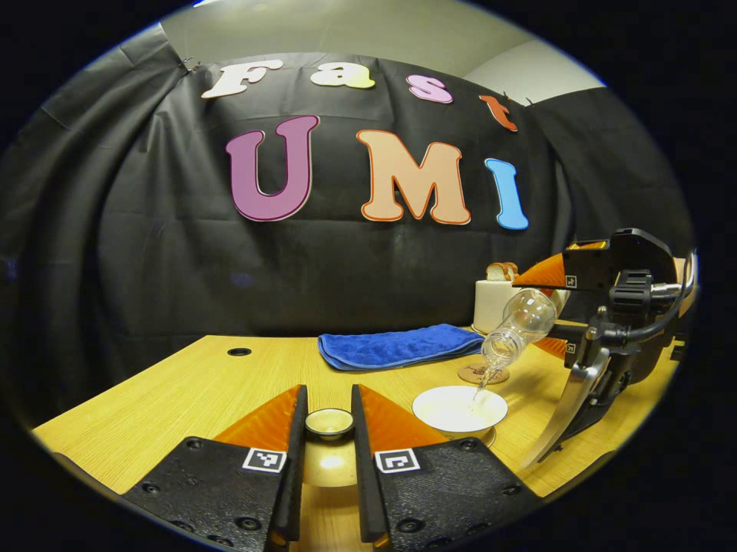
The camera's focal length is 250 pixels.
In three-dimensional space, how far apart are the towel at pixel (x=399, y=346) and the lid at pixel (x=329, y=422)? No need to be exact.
371 millimetres.
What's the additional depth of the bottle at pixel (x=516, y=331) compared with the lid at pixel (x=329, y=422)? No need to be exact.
82 millimetres.
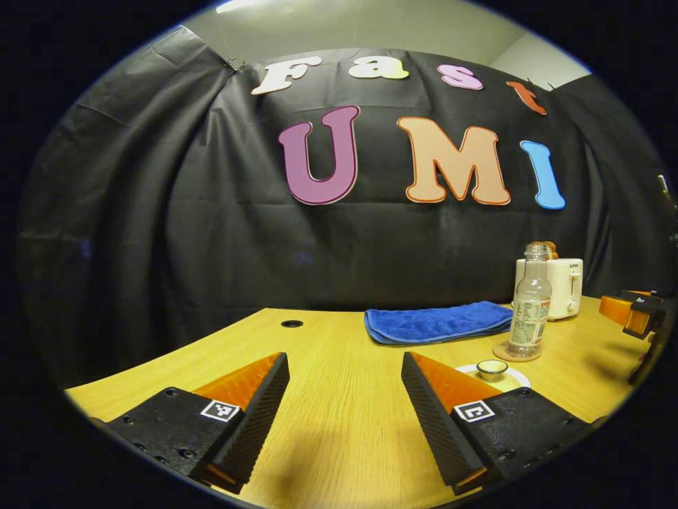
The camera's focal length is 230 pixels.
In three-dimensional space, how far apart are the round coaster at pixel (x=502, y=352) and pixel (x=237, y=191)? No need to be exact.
811 millimetres.
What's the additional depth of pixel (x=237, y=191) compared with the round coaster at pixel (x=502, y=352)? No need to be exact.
381 millimetres.
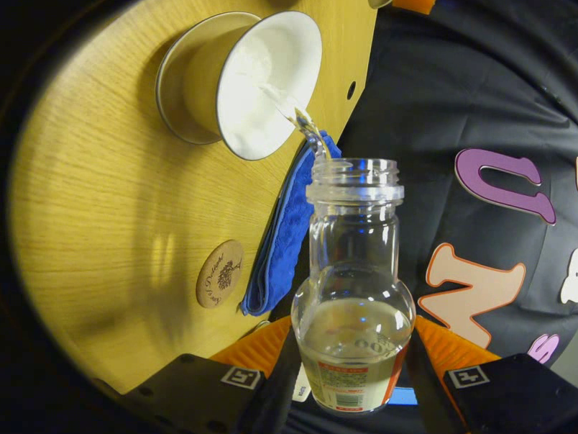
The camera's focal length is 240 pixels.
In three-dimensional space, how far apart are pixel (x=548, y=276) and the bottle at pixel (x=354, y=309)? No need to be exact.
794 millimetres.
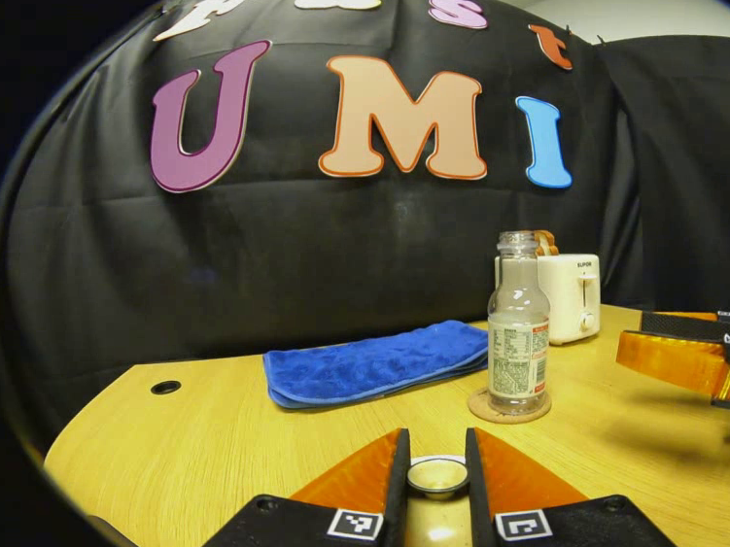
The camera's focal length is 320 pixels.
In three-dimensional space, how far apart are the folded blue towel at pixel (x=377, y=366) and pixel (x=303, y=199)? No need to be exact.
331 millimetres.
